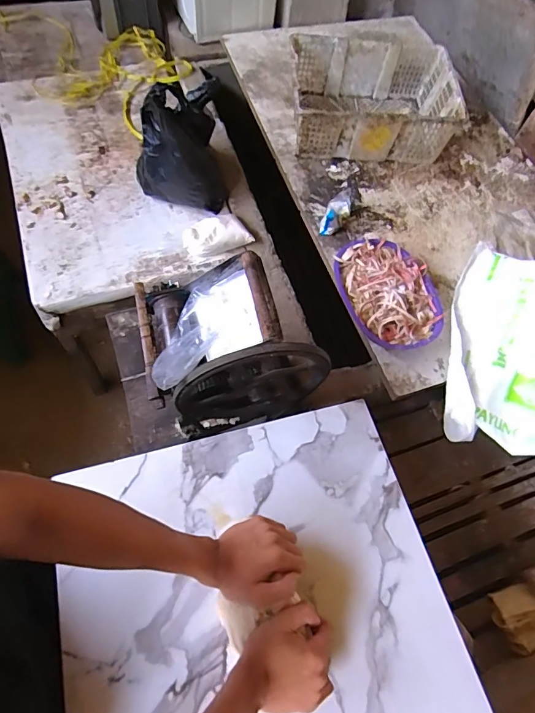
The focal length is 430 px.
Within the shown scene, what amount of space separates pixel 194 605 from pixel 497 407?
70.2 centimetres

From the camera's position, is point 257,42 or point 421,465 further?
point 257,42

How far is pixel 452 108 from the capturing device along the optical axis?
1208 millimetres

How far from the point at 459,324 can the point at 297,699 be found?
767 mm

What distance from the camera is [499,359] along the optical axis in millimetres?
919

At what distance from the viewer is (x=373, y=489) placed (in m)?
0.65

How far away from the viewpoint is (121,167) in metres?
1.21

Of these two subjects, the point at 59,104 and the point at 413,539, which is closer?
the point at 413,539

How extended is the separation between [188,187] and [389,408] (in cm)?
77.7

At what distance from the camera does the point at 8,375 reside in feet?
4.57

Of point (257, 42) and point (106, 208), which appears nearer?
point (106, 208)

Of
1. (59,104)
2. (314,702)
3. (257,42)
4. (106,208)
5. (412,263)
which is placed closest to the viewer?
(314,702)

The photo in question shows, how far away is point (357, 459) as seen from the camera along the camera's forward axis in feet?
2.18

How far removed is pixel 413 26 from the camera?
1670 mm

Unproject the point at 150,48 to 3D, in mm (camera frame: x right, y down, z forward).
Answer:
(-418, -1103, 1524)

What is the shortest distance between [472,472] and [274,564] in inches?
30.04

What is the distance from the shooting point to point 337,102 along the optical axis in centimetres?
140.8

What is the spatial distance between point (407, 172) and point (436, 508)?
95.6 centimetres

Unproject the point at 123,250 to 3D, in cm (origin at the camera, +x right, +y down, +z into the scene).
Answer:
(-37.3, -27.3, 110.0)

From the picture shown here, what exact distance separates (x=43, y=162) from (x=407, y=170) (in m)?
1.06

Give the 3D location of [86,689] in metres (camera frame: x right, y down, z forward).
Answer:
(-0.216, 0.398, 0.509)

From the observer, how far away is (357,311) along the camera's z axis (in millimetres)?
973

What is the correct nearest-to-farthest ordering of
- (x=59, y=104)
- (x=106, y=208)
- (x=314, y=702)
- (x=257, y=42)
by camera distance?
(x=314, y=702) → (x=106, y=208) → (x=59, y=104) → (x=257, y=42)
